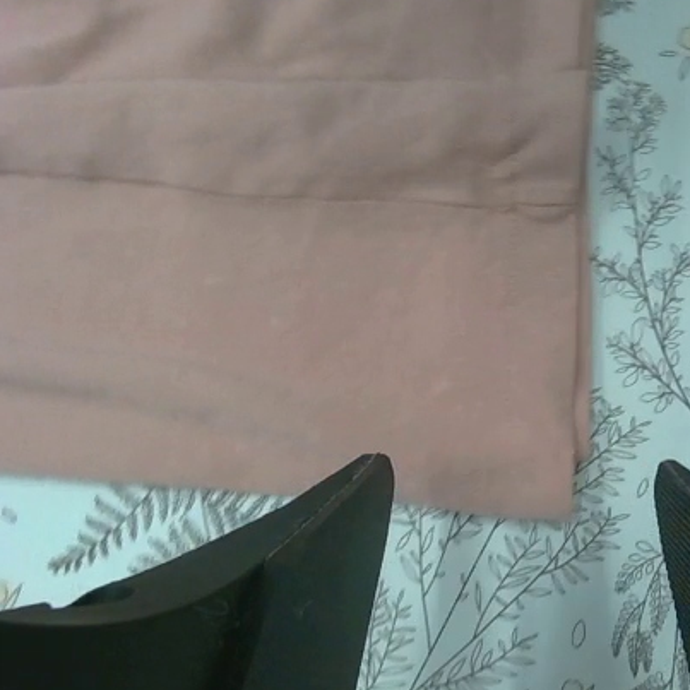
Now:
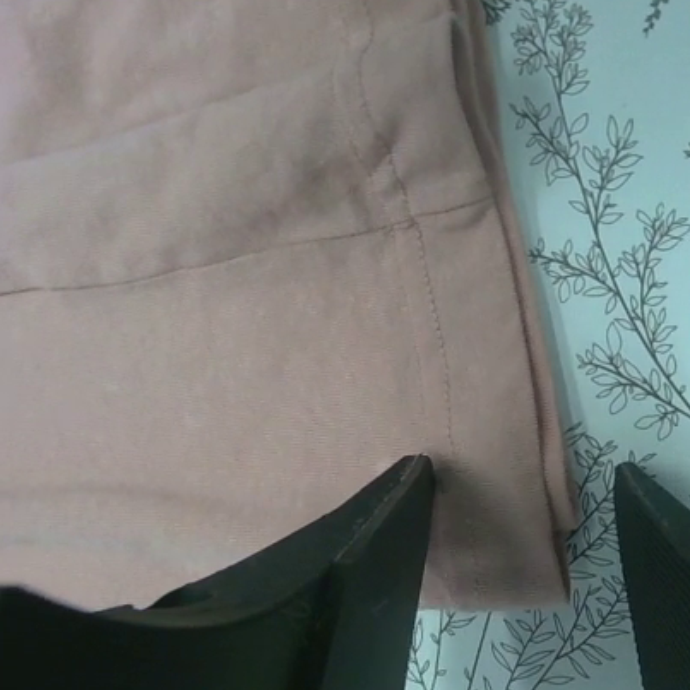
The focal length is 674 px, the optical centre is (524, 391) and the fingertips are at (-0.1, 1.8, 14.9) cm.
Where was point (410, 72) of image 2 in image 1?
[553, 101]
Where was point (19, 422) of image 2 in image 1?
[109, 290]
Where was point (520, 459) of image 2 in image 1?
[557, 399]
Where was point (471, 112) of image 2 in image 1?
[582, 142]
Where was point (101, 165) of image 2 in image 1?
[273, 100]
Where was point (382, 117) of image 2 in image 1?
[522, 126]
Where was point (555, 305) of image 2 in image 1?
[598, 297]
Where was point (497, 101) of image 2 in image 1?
[589, 143]
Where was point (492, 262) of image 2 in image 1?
[564, 252]
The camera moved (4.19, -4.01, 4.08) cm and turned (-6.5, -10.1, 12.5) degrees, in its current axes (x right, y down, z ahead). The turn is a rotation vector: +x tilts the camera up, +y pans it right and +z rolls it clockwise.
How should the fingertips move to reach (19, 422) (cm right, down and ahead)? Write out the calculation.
In image 1: (109, 290)
Lens distortion: small
Without the rotation = (109, 290) rotated by (6.5, 10.1, -12.5) degrees = (234, 297)
Shift in x = 234 - 19 = 215 px
Pixels from centre = 234 - 524 = -290 px
Depth = (focal length * move right - pixels from centre * move ahead) / shift = (674 * 4.19 - (-290) * 4.08) / 215 = (2824.06 - (-1183.2)) / 215 = 4007.26 / 215 = 18.6 cm
Right of the camera ≈ -14.1 cm
Down from the camera ≈ 0.9 cm
Offset = (right, down, depth) - fingertips = (-14.1, 0.9, 18.6) - (-0.1, 1.8, 14.9) = (-14.0, -0.9, 3.7) cm
Between the fingers? no
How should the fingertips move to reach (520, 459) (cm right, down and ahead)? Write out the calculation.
In image 1: (557, 399)
Lens distortion: small
Without the rotation = (557, 399) rotated by (6.5, 10.1, -12.5) degrees = (671, 301)
Shift in y = 301 - 459 = -158 px
Pixels from centre = 301 - 391 = -90 px
Depth = (focal length * move down - pixels from centre * move ahead) / shift = (674 * (-4.01) - (-90) * 4.08) / (-158) = (-2702.74 - (-367.2)) / (-158) = -2335.54 / (-158) = 14.8 cm
Right of the camera = (x - centre x) * depth / focal length = (520 - 524) * 14.8 / 674 = -0.1 cm
Down from the camera = (y - centre y) * depth / focal length = (459 - 391) * 14.8 / 674 = 1.5 cm
Offset = (right, down, depth) - fingertips = (-0.1, 1.5, 14.8) - (-0.1, 1.8, 14.9) = (0.0, -0.3, -0.1) cm
Between the fingers? yes
